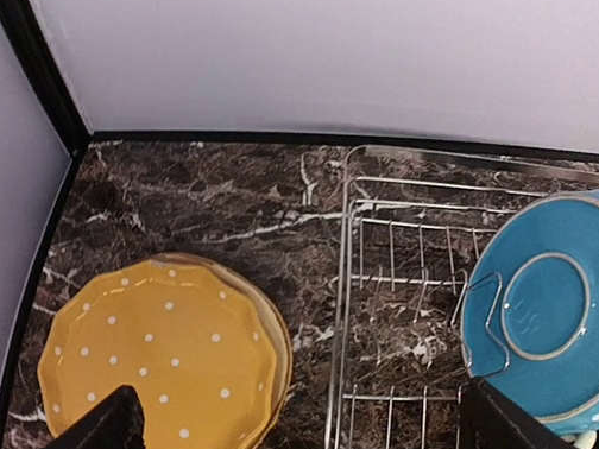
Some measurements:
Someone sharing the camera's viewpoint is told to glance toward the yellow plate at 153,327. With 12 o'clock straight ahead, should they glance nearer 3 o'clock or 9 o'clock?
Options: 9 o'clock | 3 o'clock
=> 9 o'clock
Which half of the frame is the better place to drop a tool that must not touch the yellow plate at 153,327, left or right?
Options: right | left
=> right
